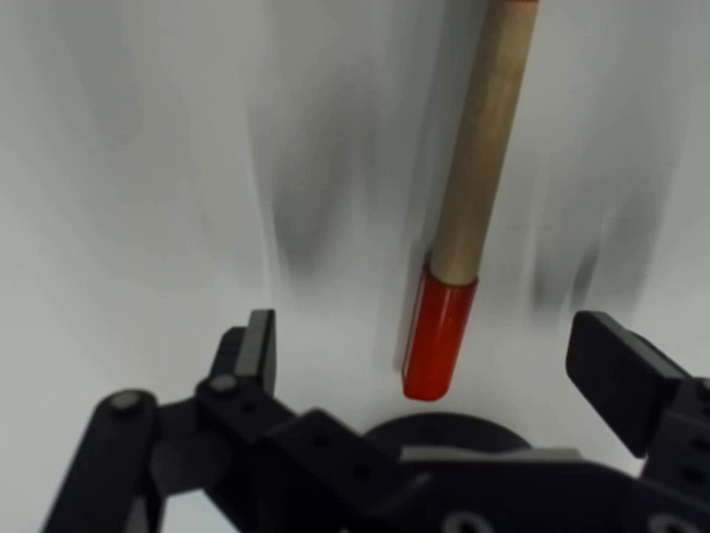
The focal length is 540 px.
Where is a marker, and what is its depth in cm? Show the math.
Position in the image: (475, 169)
Endpoints: (445, 192), (493, 204)
Apparent size = sqrt((493 - 445)**2 + (204 - 192)**2) = 49 px
Actual size ~ 1.3 cm
Depth = focal length * actual size / apparent size = 540 * 1.3 / 49 = 14.3 cm
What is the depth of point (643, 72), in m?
0.138
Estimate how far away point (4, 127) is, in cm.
17.0
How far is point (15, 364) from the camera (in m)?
0.224
